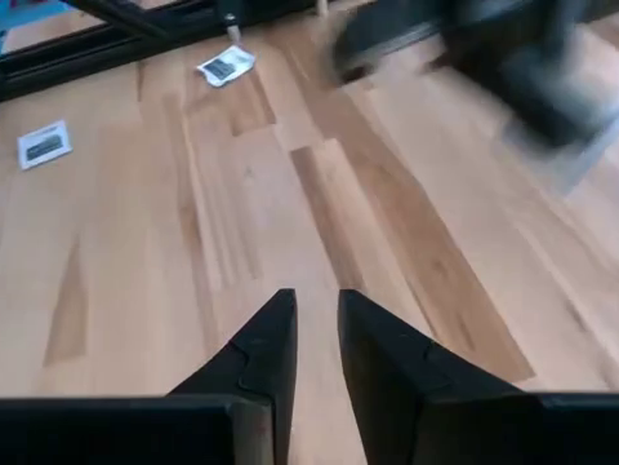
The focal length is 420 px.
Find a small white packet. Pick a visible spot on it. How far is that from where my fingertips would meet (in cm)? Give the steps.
Where the fingertips would meet: pixel (322, 305), depth ≈ 10.9 cm
Small white packet: pixel (221, 70), depth ≈ 44.7 cm
Forward = object depth - fingertip depth = 44.7 - 10.9 = 33.8 cm
Right of the fingertips ≈ -7.5 cm
Down from the fingertips ≈ -19.3 cm
Distance = √(forward² + right² + down²) = √(33.8² + (-7.5)² + (-19.3)²) = 39.6 cm
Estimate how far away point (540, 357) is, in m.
0.238
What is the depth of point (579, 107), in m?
0.193
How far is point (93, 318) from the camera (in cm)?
30.2
